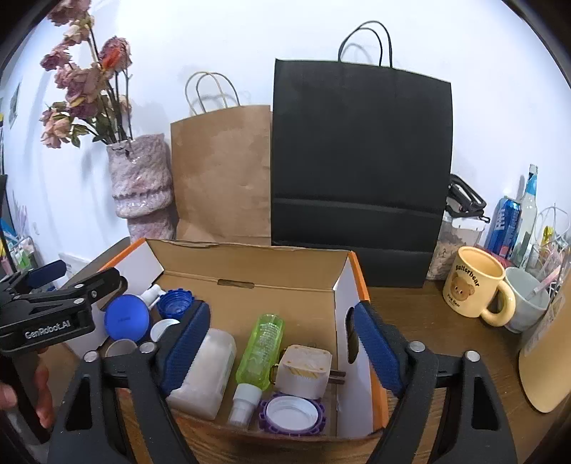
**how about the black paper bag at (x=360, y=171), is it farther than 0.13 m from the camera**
yep

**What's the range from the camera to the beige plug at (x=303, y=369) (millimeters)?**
Roughly 153 mm.

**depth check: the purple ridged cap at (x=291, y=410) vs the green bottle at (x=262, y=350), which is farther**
The green bottle is farther.

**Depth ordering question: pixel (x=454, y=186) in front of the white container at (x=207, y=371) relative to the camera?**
nope

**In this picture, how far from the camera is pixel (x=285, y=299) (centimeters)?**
Depth: 29.3 cm.

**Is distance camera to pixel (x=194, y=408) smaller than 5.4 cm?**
nope

